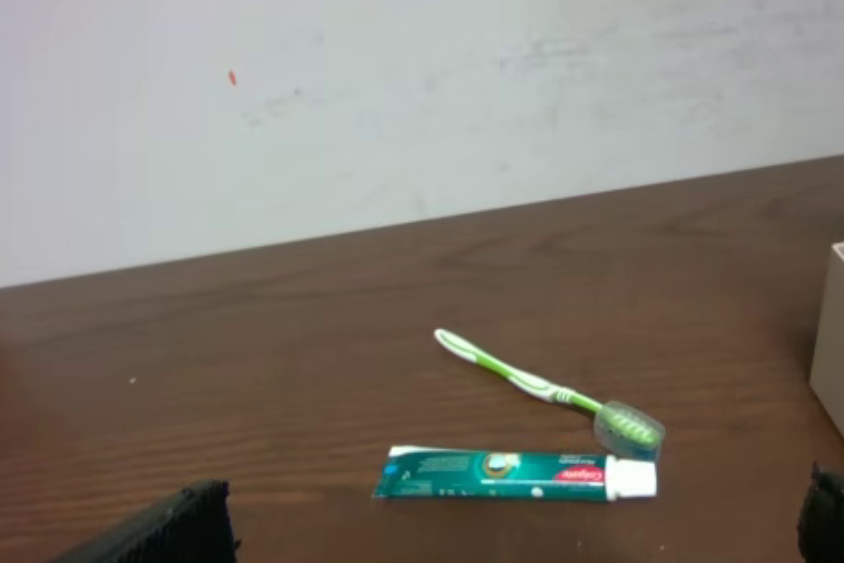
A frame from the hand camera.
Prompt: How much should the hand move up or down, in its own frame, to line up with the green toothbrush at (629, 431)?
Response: Down by 12.5 cm

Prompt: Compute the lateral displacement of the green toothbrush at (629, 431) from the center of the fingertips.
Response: Right by 6.4 cm

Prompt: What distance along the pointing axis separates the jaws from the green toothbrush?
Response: 17.4 cm

